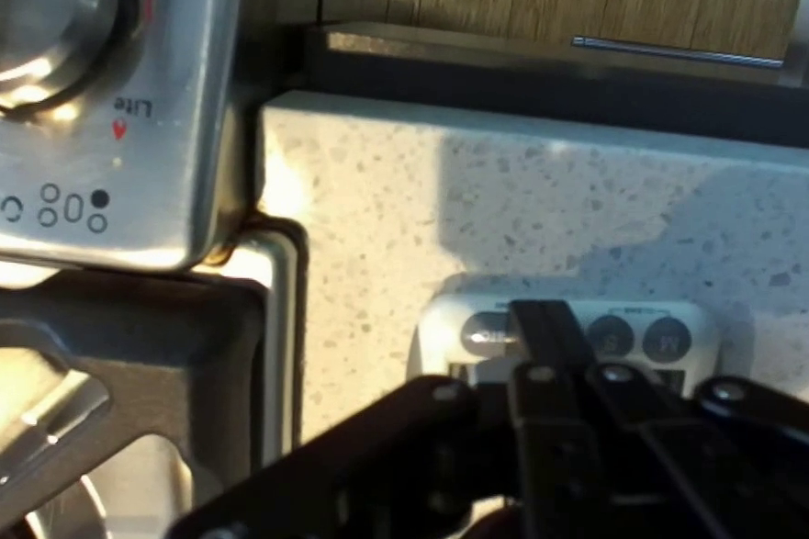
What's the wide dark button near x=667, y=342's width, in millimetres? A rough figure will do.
13 millimetres.
